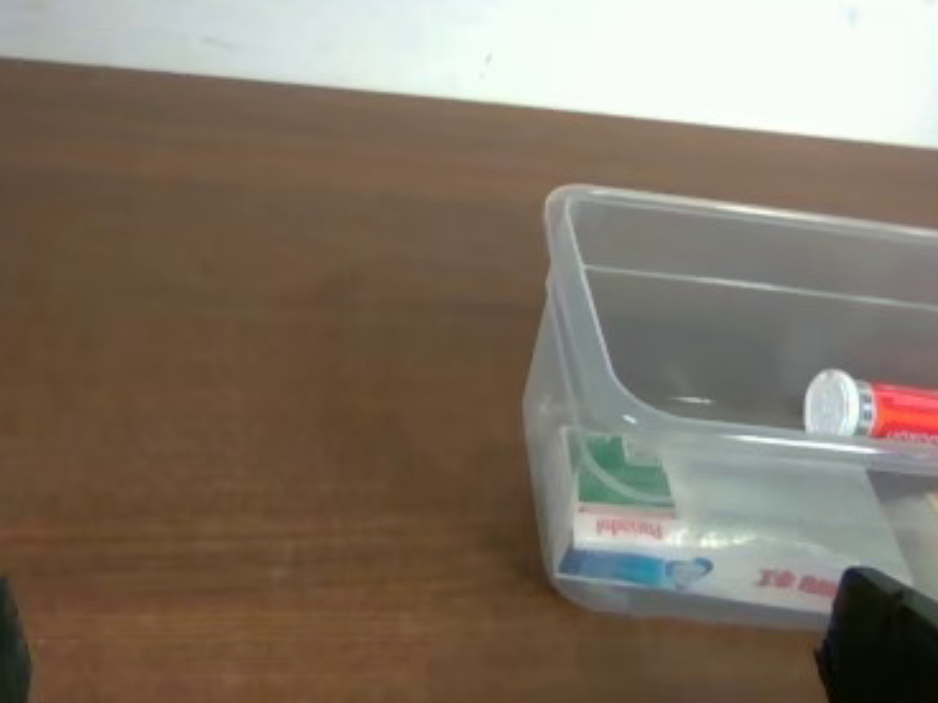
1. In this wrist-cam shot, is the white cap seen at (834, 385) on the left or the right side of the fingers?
Right, no doubt.
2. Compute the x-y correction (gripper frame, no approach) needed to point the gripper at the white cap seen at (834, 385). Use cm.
Move 17.4cm right and 10.9cm down.
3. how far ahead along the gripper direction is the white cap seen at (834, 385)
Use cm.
23.9cm from the fingertips.
